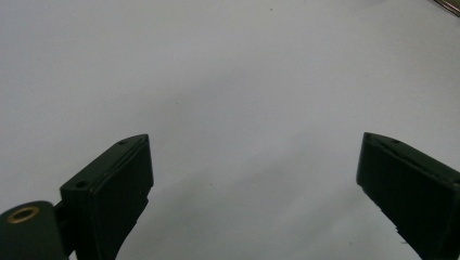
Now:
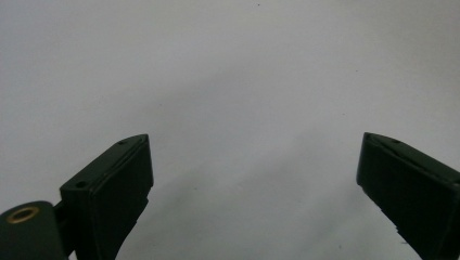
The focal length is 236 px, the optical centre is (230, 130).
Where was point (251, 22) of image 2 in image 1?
[263, 27]
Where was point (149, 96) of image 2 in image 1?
[165, 96]
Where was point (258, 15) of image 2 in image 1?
[271, 20]
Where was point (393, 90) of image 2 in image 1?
[401, 96]
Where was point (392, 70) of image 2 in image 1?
[400, 77]
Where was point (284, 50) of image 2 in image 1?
[296, 55]
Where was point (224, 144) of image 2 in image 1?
[238, 144]
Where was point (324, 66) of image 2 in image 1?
[335, 71]
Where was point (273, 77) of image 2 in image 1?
[286, 81]
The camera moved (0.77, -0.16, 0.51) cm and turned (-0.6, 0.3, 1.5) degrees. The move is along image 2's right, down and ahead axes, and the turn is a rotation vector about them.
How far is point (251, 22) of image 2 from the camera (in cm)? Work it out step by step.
Same point in image 1: (263, 27)
Lens distortion: small
Corrected for the turn = (263, 27) rotated by (0.6, -0.3, -1.5) degrees = (259, 23)
Disparity in x = 259 - 251 = 8 px, too small to triangulate
Depth by eye ~ 18.8 cm
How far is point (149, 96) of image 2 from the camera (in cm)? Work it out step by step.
Same point in image 1: (165, 96)
Lens distortion: small
Corrected for the turn = (165, 96) rotated by (0.6, -0.3, -1.5) degrees = (163, 95)
Disparity in x = 163 - 149 = 14 px
Pixels from centre = 163 - 230 = -67 px
Depth = (focal length * move right - pixels from centre * move ahead) / disparity = (236 * 0.77 - (-67) * 0.51) / 14 = (181.72 - (-34.17)) / 14 = 215.89 / 14 = 15.4 cm
